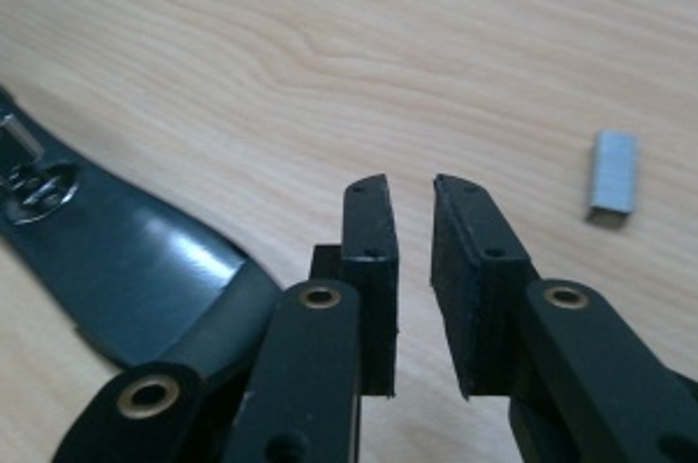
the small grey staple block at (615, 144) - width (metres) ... 0.013
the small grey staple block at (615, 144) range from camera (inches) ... 7.0
